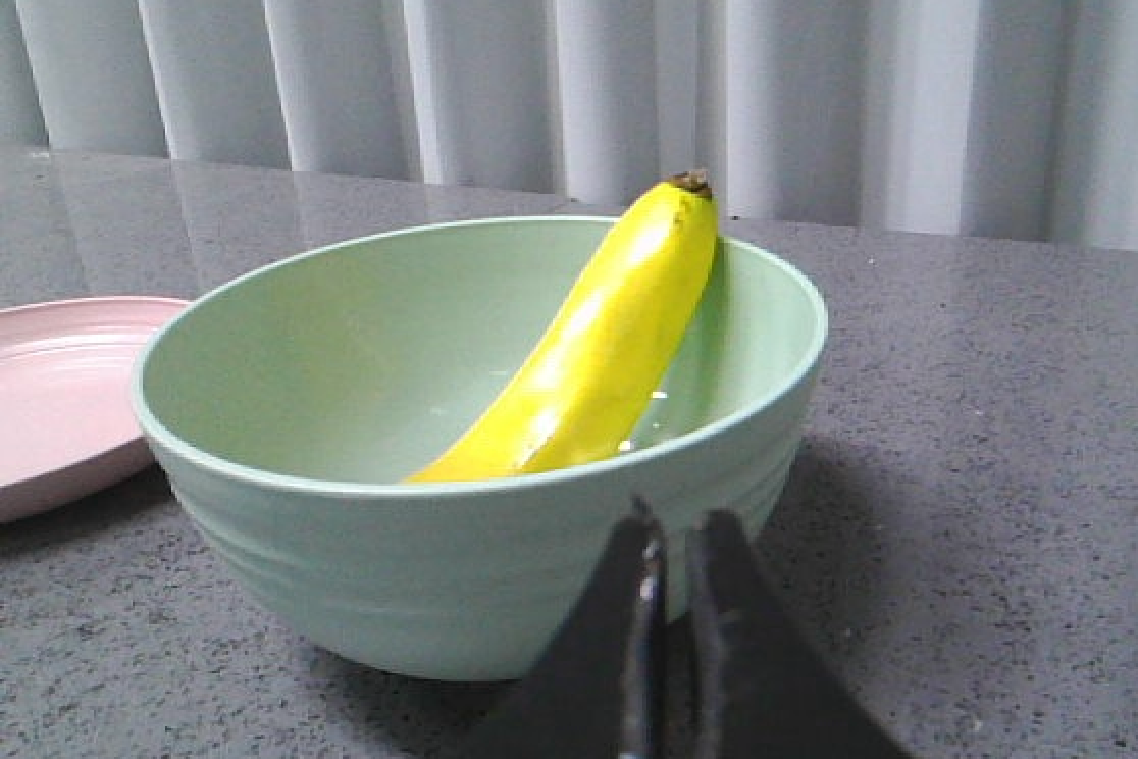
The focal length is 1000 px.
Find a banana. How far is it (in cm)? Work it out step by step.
Pixel: (594, 347)
Opposite edges: (550, 325), (647, 403)
Size in pixels = sqrt((647 - 550)**2 + (403 - 325)**2) = 124 px
True size ~ 4.3 cm
Distance = focal length * true size / size in pixels = 1000 * 4.3 / 124 = 34.7 cm
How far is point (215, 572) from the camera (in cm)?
33.9
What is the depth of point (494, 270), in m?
0.385
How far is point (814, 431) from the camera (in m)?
0.418
